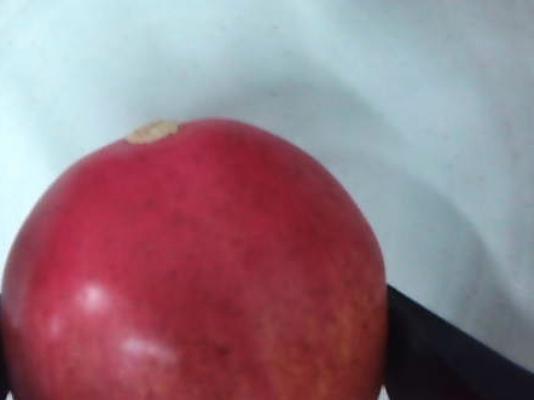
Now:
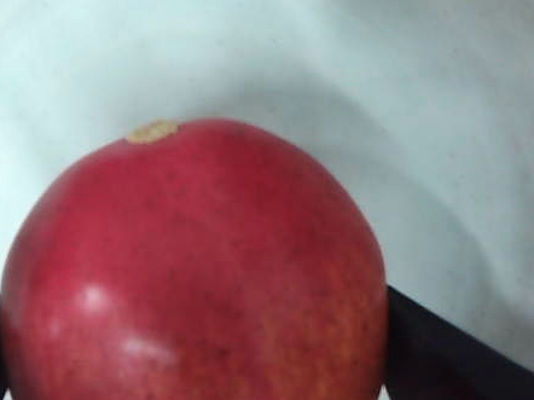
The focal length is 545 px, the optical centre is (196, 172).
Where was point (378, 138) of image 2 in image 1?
[376, 122]
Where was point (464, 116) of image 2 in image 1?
[458, 101]
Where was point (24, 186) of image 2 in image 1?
[35, 169]
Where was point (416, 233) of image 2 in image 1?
[412, 214]
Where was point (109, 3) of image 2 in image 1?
out of view
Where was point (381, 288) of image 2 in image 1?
on the gripper
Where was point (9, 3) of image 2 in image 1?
out of view
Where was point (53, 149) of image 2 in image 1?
[63, 133]
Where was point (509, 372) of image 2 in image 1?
on the gripper
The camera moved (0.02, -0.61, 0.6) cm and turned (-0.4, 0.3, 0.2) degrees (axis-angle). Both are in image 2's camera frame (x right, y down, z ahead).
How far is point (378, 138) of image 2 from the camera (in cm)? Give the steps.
Same point in image 1: (376, 122)
Lens distortion: small
Corrected for the turn = (376, 122) rotated by (0.4, -0.3, -0.2) degrees = (373, 118)
Shift in y = 118 − 138 = -20 px
Pixels from centre = 118 − 172 = -54 px
Depth = (focal length × move down − pixels from centre × move ahead) / shift = (545 × (-0.61) − (-54) × 0.6) / (-20) = (-332.45 − (-32.4)) / (-20) = -300.05 / (-20) = 15.0 cm
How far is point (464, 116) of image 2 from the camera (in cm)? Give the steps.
Same point in image 1: (458, 101)
Lens distortion: small
Corrected for the turn = (458, 101) rotated by (0.4, -0.3, -0.2) degrees = (454, 96)
Shift in y = 96 − 116 = -20 px
Pixels from centre = 96 − 172 = -76 px
Depth = (focal length × move down − pixels from centre × move ahead) / shift = (545 × (-0.61) − (-76) × 0.6) / (-20) = (-332.45 − (-45.6)) / (-20) = -286.85 / (-20) = 14.3 cm
